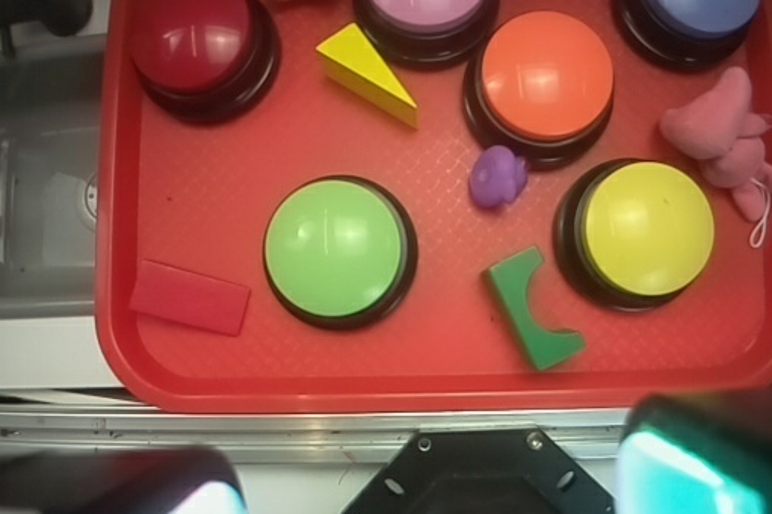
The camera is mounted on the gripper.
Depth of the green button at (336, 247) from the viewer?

I'd say 9.9 inches.

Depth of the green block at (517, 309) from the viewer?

I'd say 10.2 inches.

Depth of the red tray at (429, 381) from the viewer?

I'd say 11.1 inches.

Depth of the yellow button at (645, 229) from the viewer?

I'd say 9.9 inches.

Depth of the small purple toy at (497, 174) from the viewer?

I'd say 10.3 inches.

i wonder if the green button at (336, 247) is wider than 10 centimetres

no

